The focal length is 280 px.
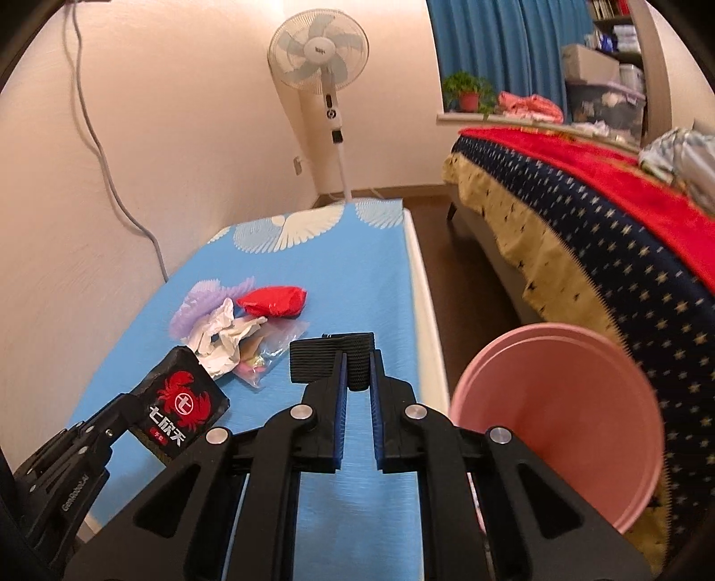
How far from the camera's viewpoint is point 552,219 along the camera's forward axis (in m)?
0.350

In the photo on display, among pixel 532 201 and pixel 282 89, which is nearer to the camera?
pixel 532 201

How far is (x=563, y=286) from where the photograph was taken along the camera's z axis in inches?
13.26

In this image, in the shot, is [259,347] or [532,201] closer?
[259,347]

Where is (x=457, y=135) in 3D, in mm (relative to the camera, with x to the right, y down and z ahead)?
(567, -895, 1294)

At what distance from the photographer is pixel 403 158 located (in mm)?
1409

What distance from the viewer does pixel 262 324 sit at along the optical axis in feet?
0.985

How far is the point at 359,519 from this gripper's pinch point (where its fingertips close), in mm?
120

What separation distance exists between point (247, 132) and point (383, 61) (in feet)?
2.951

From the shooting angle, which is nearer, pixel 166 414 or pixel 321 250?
pixel 166 414

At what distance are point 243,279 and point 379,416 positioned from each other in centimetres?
40.6

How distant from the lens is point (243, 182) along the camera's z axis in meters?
0.758

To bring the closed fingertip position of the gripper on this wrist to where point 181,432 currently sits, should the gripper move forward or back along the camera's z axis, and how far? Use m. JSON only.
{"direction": "forward", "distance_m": 0.024}

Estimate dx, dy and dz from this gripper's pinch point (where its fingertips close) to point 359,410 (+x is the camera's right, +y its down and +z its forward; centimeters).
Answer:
(0.1, 6.2, 8.9)

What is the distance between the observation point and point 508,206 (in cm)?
52.5

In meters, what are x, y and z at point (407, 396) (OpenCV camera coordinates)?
(0.017, 0.035, 0.087)

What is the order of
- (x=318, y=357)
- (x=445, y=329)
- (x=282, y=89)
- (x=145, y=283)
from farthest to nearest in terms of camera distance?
(x=282, y=89) > (x=445, y=329) > (x=145, y=283) > (x=318, y=357)

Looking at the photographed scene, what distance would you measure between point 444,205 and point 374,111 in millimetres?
655

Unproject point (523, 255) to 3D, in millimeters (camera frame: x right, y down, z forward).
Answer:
(331, -76, 474)

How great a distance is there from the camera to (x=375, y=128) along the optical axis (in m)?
1.310

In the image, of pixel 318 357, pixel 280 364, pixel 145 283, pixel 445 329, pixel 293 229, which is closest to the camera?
pixel 318 357

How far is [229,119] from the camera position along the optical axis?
0.636 m

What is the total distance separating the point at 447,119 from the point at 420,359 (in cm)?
149.9

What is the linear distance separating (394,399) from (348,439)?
14.0 centimetres

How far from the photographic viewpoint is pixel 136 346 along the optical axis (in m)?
0.316

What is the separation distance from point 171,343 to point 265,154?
82.7 centimetres

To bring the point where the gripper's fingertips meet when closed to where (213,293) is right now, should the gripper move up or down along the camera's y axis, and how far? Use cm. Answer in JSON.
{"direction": "up", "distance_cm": 3.6}
